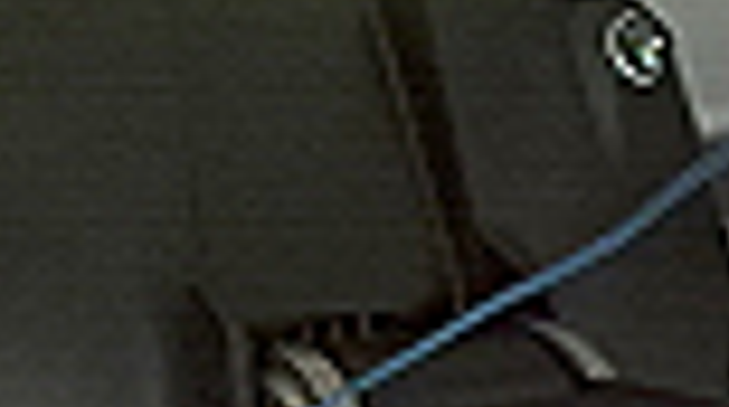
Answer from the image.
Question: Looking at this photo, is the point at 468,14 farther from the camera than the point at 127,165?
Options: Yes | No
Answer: Yes

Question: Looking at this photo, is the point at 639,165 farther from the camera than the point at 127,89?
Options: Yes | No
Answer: Yes

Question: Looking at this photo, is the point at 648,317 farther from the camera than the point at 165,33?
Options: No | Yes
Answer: Yes

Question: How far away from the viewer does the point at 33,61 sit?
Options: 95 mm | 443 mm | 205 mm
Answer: 443 mm

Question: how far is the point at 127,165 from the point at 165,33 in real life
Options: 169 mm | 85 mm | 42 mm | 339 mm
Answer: 85 mm

